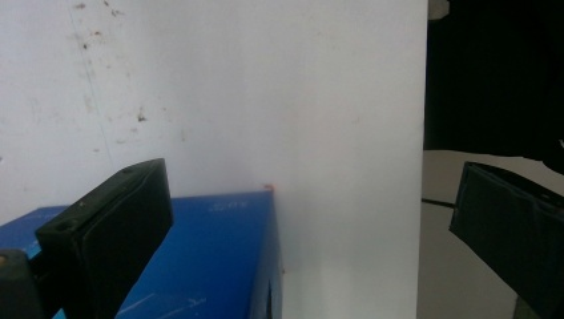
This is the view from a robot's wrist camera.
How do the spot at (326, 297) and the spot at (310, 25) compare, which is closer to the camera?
spot at (310, 25)
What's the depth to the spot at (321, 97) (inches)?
10.1
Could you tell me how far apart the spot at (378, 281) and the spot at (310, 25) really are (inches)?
10.4
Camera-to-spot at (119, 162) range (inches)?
11.0
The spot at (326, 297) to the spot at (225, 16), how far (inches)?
11.7
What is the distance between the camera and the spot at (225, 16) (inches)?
9.5
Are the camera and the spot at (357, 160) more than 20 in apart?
no
